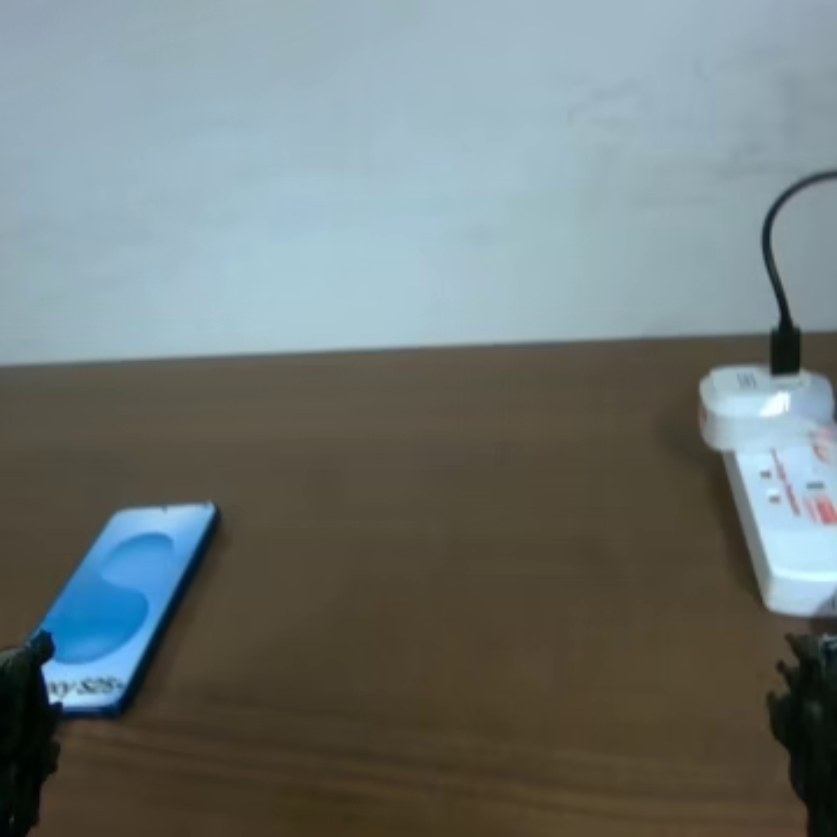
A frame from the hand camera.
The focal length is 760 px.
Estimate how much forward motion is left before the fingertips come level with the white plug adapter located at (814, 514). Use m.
Around 0.252 m to go.
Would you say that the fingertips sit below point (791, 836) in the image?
No.
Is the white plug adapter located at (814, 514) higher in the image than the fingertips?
Yes.
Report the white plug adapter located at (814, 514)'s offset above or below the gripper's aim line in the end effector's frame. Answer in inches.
Shift 5.1 in down.
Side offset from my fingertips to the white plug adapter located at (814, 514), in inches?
Looks like 7.9 in right.
